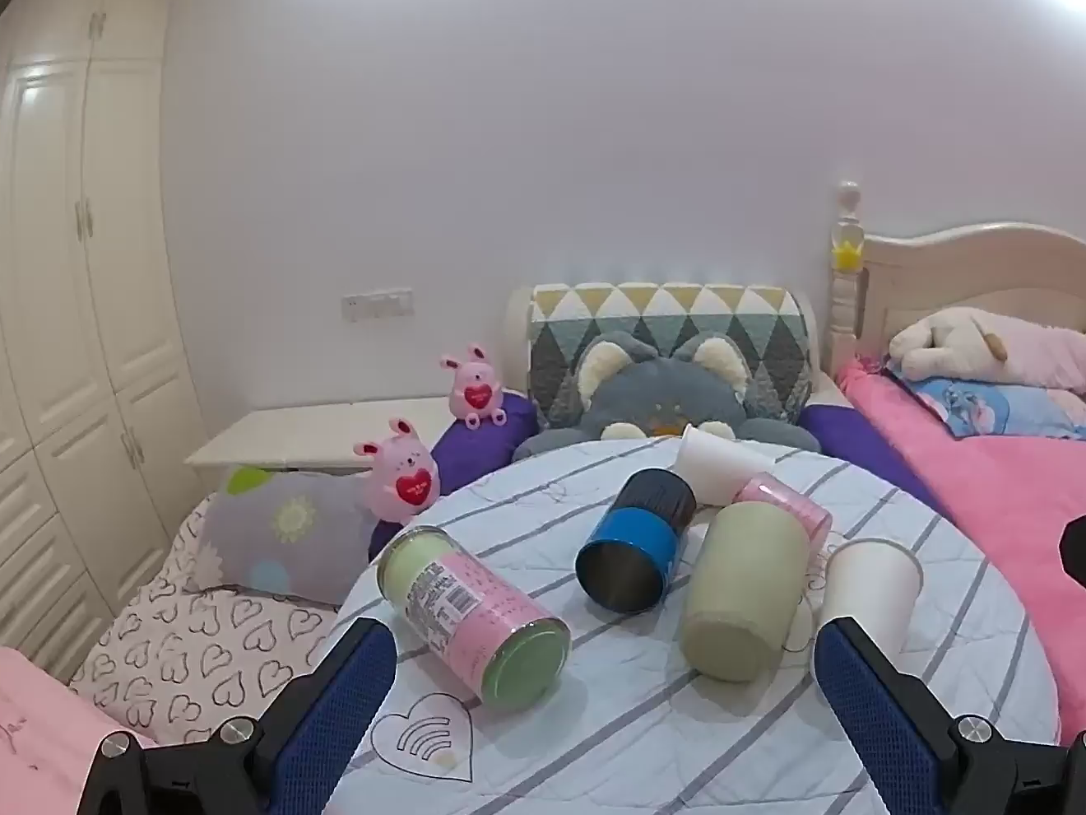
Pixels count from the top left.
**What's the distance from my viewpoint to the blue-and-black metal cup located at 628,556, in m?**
0.333 metres.

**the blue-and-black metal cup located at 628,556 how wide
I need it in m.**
0.060 metres.

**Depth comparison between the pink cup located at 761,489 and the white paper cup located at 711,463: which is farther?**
The white paper cup.

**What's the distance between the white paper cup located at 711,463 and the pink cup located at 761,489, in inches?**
2.7 inches.

